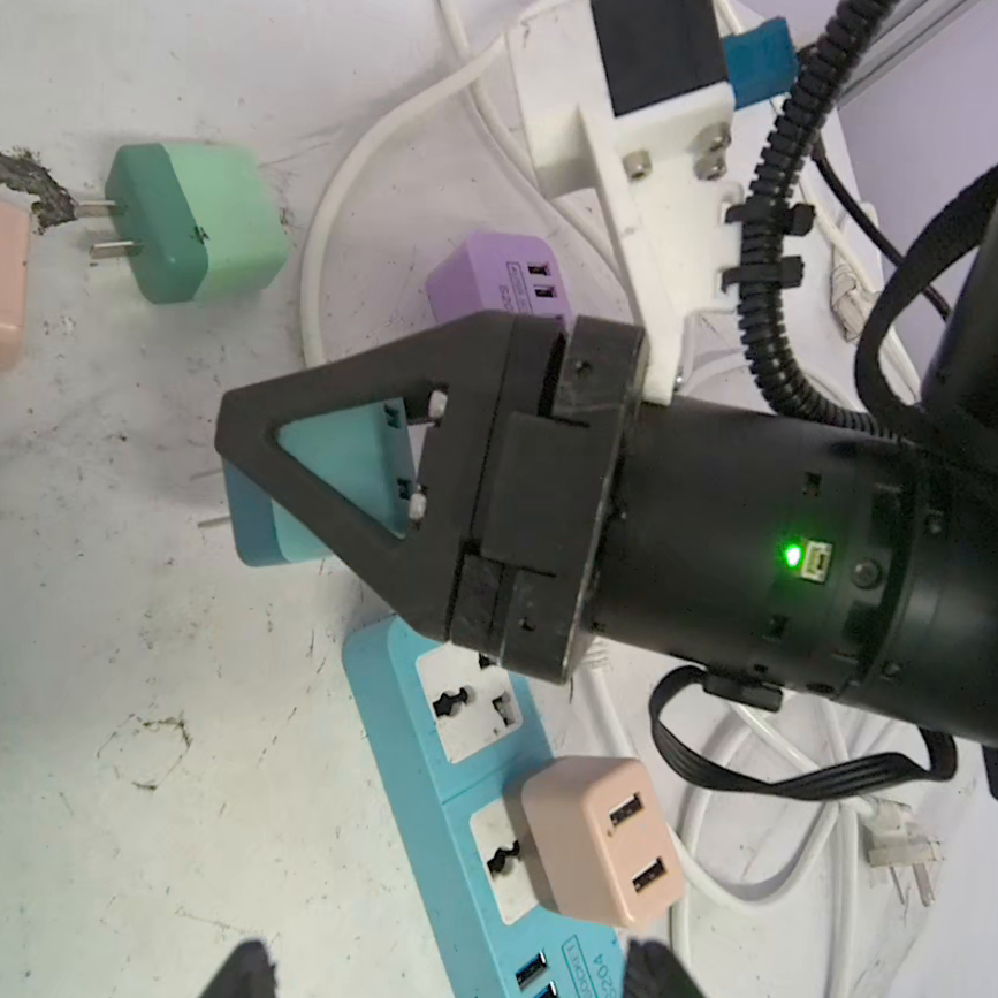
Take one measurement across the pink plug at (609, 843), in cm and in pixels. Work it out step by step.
Actual size ≈ 4.5 cm
Opposite edges: (529, 868), (667, 825)
Apparent size = √((667 − 529)² + (868 − 825)²) = 145 px
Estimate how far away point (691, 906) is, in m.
0.33
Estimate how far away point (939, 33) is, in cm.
63.3
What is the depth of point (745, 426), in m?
0.16
